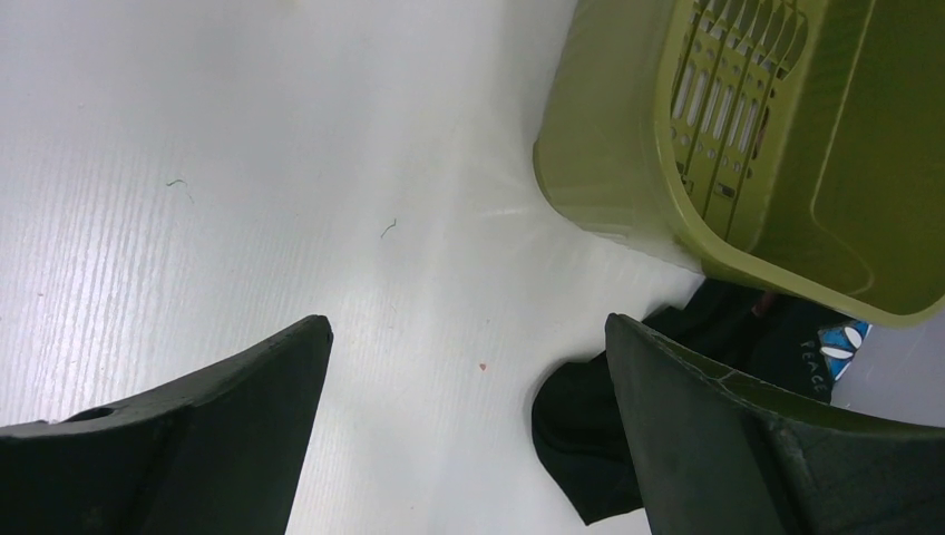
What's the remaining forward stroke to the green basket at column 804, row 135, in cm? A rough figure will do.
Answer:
around 28 cm
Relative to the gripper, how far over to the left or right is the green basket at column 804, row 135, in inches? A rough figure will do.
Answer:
12 in right
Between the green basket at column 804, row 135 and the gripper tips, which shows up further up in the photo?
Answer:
the green basket at column 804, row 135
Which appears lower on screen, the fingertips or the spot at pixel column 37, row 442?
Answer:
the spot at pixel column 37, row 442
